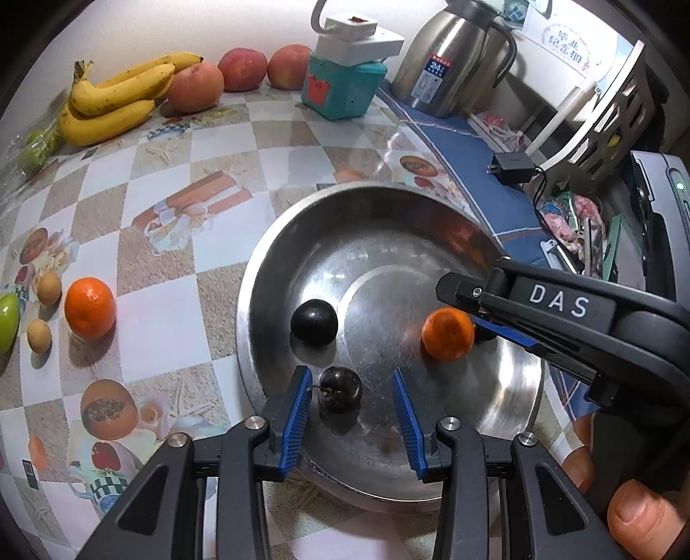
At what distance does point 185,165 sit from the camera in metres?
0.186

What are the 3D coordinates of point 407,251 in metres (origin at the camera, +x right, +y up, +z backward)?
(0.049, 0.044, -0.216)

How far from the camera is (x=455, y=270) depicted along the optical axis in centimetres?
22.5

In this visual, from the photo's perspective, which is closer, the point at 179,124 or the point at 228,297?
the point at 228,297

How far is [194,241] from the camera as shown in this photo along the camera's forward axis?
166 mm

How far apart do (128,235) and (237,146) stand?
0.441 ft

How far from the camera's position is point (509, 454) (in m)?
0.063

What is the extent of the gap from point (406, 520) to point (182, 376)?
6.79 inches

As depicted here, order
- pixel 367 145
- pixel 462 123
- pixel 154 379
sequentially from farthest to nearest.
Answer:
pixel 462 123, pixel 367 145, pixel 154 379

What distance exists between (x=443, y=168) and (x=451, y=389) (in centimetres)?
26.6

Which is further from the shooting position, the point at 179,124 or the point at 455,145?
the point at 455,145

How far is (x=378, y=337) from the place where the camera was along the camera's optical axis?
180 mm

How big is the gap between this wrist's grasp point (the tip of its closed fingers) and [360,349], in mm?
44

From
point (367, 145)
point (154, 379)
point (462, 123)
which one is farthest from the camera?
point (462, 123)

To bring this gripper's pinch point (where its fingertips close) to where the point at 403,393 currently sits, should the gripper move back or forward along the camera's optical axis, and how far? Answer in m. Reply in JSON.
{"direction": "back", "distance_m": 0.031}

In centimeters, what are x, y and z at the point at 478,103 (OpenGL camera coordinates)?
(31.6, 49.2, -45.5)

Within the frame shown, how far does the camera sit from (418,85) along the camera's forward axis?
33.1 cm

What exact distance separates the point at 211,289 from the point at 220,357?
46 millimetres

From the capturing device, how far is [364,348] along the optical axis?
174mm

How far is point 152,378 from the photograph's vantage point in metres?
0.125

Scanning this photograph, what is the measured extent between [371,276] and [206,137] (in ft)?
0.736

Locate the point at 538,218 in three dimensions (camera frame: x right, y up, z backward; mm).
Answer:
(315, 142, -343)

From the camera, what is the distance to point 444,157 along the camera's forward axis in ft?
1.020

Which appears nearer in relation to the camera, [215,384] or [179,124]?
[215,384]

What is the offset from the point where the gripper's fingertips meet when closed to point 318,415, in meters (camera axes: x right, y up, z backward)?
(-0.018, -0.032, -0.016)

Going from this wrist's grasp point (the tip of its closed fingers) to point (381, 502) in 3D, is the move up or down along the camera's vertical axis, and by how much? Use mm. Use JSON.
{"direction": "down", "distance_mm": 67}

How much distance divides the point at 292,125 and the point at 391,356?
265mm
